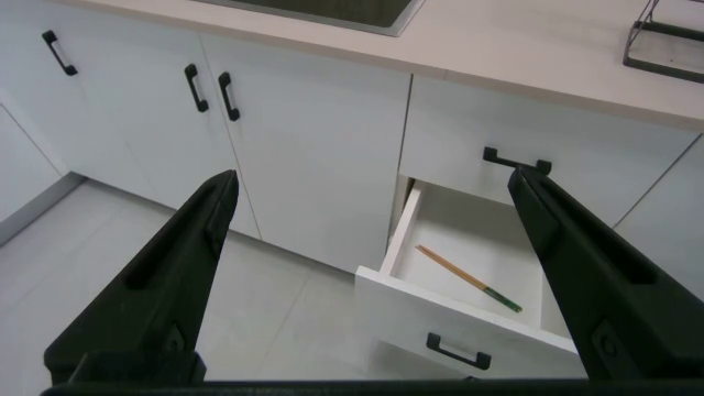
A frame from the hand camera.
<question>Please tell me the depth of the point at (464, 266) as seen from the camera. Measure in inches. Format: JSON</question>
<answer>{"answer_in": 29.9}</answer>
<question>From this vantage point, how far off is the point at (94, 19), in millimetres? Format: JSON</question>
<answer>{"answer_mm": 696}</answer>
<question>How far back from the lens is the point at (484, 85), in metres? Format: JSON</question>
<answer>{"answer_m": 0.489}</answer>
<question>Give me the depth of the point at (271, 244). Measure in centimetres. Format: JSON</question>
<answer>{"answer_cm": 116.7}</answer>
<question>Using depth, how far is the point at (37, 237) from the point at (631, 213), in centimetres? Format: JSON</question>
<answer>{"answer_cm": 161.0}</answer>
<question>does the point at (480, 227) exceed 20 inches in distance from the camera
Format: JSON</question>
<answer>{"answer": true}</answer>
